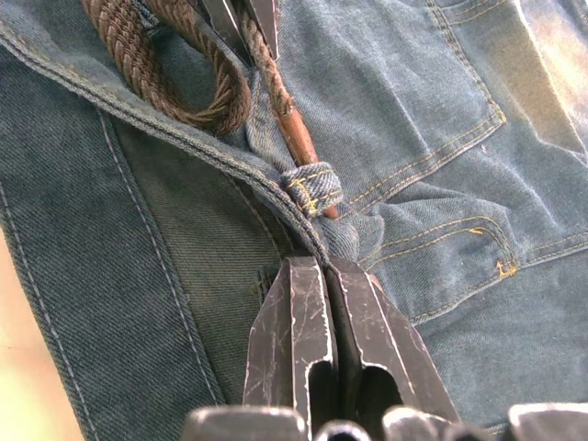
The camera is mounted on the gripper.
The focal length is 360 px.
farther from camera (the spot at (491, 24) vs the spot at (452, 261)):
The spot at (491, 24).
the spot at (329, 113) camera range:
16.8 centimetres.
the spot at (338, 50) distance from viewpoint:
17.8 centimetres.
farther-by the spot at (512, 80) vs the spot at (101, 374):
12.9 centimetres.
the spot at (108, 101) depth from viewpoint:
9.7 centimetres.
